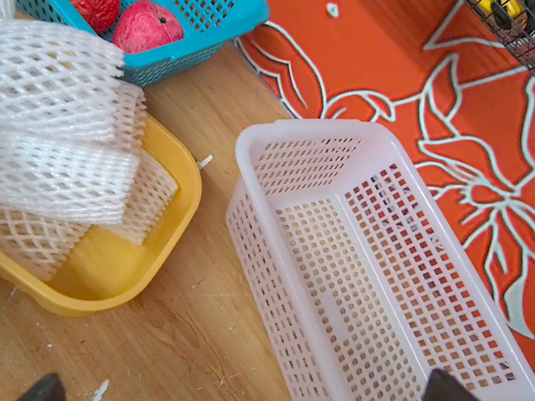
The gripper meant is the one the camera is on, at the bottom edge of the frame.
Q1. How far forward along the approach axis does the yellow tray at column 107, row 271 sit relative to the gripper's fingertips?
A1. 18.7 centimeters.

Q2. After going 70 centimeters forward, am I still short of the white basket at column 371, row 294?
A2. No.

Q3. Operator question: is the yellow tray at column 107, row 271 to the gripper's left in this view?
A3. Yes.

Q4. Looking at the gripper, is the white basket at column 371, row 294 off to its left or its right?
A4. Right.

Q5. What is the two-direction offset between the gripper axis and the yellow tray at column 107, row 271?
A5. 11.9 centimeters left / 11.9 centimeters down.

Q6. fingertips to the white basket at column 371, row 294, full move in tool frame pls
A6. 15.4 centimeters right / 24.5 centimeters down / 30.0 centimeters forward.

